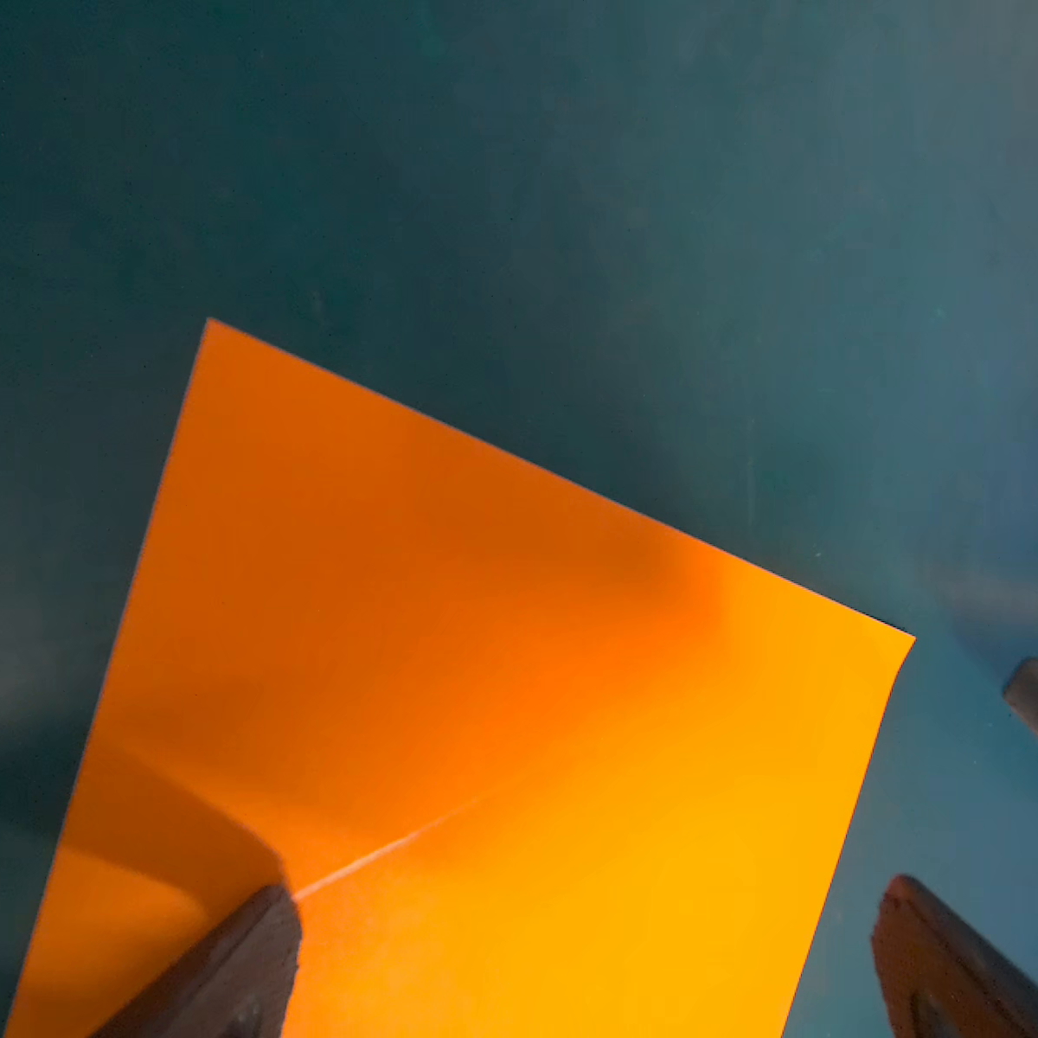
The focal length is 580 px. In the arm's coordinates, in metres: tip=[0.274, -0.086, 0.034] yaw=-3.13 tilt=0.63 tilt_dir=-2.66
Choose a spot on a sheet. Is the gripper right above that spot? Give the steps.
Sheet: at (484, 684)
Going straight down, the gripper lands at: (510, 810)
Offset right in the picture ≈ -0.005 m
Offset up in the picture ≈ 0.026 m
Picture right, in the arm's axes = (cos(yaw), sin(yaw)) = (cos(-3.13), sin(-3.13)) = (-1.000, -0.012)
Picture up, in the arm's axes = (-sin(yaw), cos(yaw)) = (0.012, -1.000)
Move = offset right × picture right + offset up × picture up = -0.005 × (-1.000, -0.012) + 0.026 × (0.012, -1.000) = (0.005, -0.026) m
Target = tip + move = (0.274, -0.086) + (0.005, -0.026) = (0.279, -0.112) m
Length of the move = √(0.005² + (-0.026)²) = 0.026 m
Lined up (within 0.02 m)? 0.026 ≥ 0.02, so no
